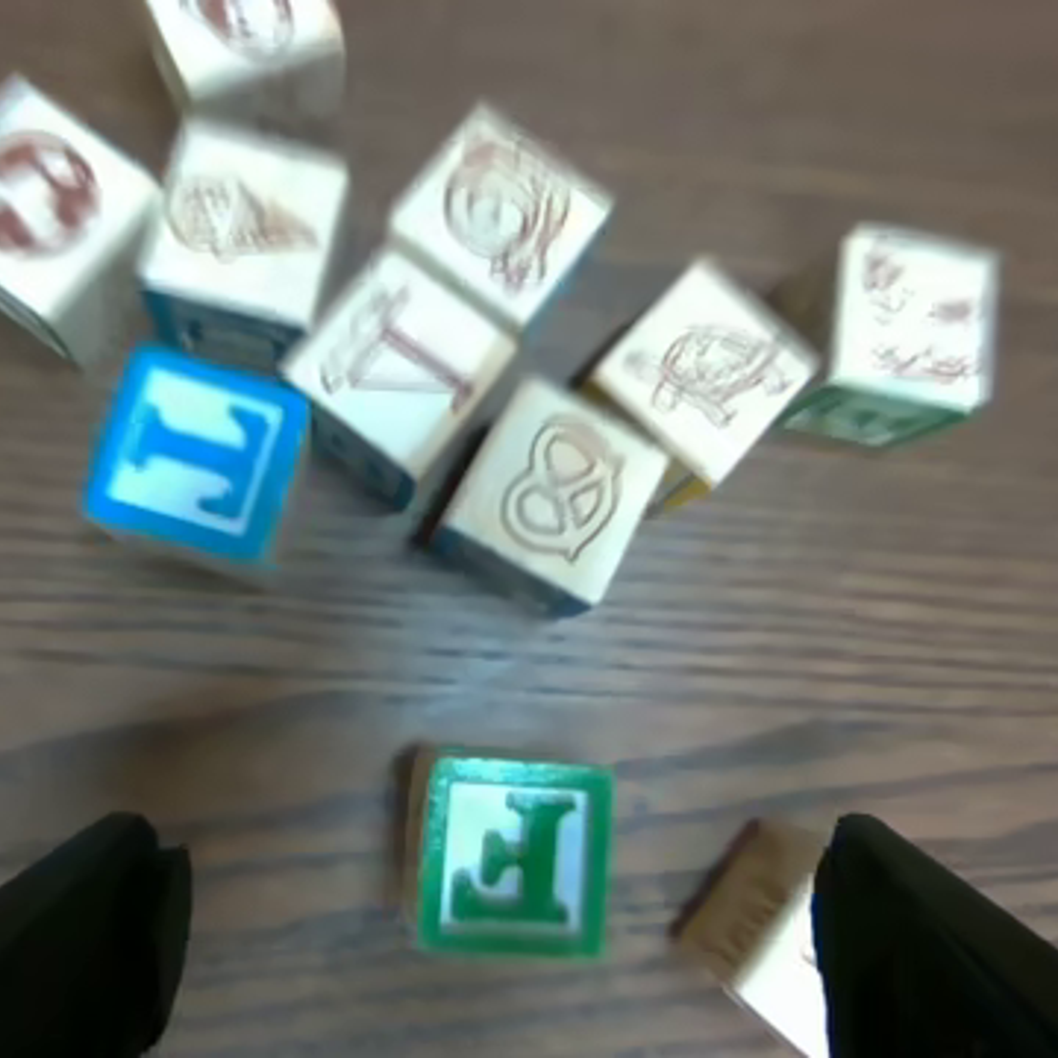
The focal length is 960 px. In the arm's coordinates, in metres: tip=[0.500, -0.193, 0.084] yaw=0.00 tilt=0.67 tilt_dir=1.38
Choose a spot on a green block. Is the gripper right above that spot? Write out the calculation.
Green block: at (512, 856)
Where the gripper would land: (401, 808)
Gap right in the image: about 0.016 m
Gap up in the image: about -0.007 m
Image right, in the arm's axes = (cos(yaw), sin(yaw)) = (cos(0.00), sin(0.00)) = (1.000, 0.000)
Image up, in the arm's axes = (-sin(yaw), cos(yaw)) = (0.000, 1.000)
Move = gap right * image right + gap up * image up = 0.016 * (1.000, 0.000) + (-0.007) * (0.000, 1.000) = (0.016, -0.007) m
New position = tip + move = (0.500, -0.193) + (0.016, -0.007) = (0.516, -0.200) m
Length of the move = sqrt(0.016^2 + (-0.007)^2) = 0.017 m
Lined up (within 0.02 m)? 0.017 < 0.02, so yes
